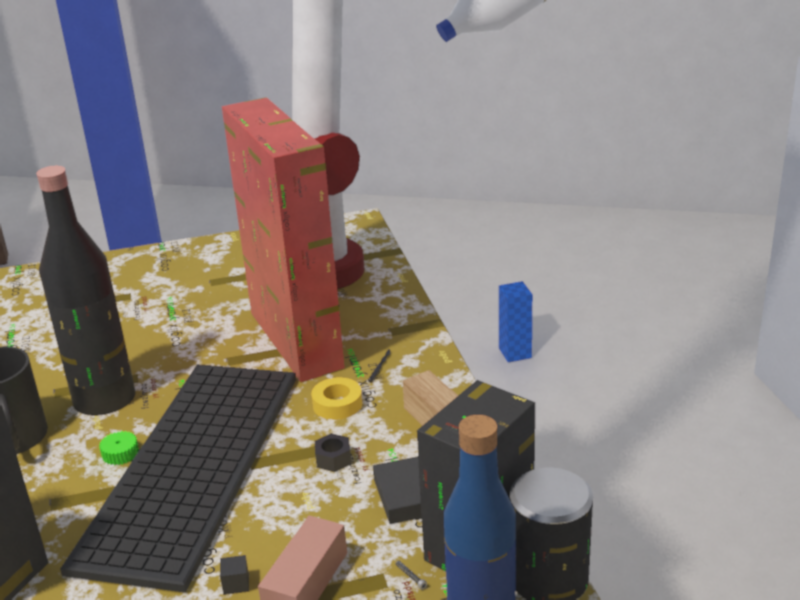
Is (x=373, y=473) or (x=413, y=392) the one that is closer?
(x=373, y=473)

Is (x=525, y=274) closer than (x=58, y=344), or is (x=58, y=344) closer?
(x=58, y=344)

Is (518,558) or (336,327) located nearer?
(518,558)

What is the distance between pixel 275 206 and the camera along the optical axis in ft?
3.98

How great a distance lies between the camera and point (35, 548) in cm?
105.0

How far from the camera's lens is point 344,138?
1.43 metres

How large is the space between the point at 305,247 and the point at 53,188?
0.28 metres

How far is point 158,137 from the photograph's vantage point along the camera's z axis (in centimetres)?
388.3

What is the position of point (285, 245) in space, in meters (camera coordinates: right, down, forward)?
(-0.131, -0.062, 1.224)

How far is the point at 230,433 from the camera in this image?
47.74 inches

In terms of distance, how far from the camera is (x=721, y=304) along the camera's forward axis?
10.015 feet

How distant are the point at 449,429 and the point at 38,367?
2.163 feet

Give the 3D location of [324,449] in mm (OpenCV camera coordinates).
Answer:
(-84, 166, 1191)

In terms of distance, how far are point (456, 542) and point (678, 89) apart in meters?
2.75

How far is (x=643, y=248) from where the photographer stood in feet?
11.03

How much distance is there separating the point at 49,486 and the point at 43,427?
0.10 metres

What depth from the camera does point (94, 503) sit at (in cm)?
114.7
